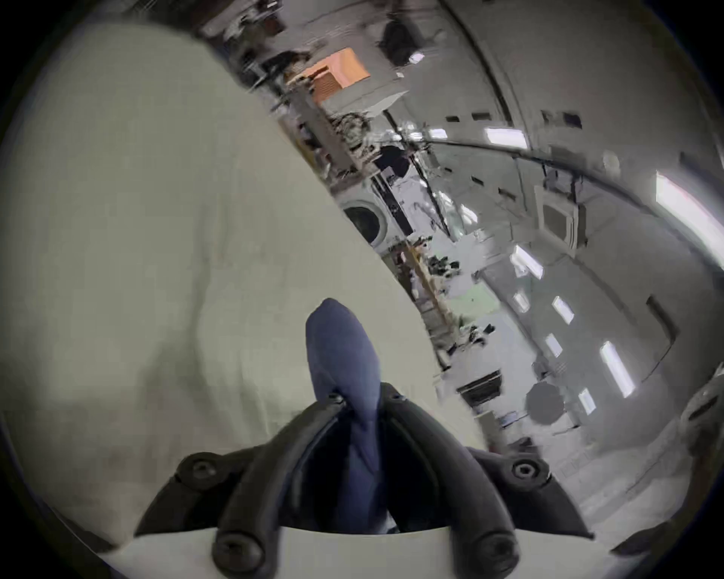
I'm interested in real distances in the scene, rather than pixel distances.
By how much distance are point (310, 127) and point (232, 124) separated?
1107mm

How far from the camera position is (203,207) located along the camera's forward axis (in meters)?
0.236

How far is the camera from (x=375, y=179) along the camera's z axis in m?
1.400

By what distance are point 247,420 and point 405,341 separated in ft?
2.890

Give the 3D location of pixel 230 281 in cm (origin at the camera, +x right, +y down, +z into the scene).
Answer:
(-17.1, -1.2, 24.4)

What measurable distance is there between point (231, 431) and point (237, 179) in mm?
413

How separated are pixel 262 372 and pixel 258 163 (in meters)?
0.498

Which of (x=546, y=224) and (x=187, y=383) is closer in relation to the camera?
(x=187, y=383)

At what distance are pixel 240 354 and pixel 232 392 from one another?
4.6 centimetres

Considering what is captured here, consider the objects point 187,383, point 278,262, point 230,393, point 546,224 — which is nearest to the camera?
point 187,383

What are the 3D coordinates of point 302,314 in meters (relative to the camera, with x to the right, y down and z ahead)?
(-0.104, 0.042, 0.364)

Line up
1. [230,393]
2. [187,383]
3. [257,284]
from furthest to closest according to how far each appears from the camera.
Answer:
1. [257,284]
2. [230,393]
3. [187,383]

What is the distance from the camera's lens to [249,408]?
191mm

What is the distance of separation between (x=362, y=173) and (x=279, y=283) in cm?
139.8

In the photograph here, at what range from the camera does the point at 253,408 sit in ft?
0.640

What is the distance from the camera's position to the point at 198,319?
0.183 meters

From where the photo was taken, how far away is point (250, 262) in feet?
0.965

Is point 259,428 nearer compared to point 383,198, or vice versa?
point 259,428

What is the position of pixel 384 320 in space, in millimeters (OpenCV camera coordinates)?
(86, 118, 838)

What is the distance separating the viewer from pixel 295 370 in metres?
0.283

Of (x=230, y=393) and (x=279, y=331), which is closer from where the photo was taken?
(x=230, y=393)

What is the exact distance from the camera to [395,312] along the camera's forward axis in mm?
1106

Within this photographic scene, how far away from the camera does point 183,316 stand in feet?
0.549
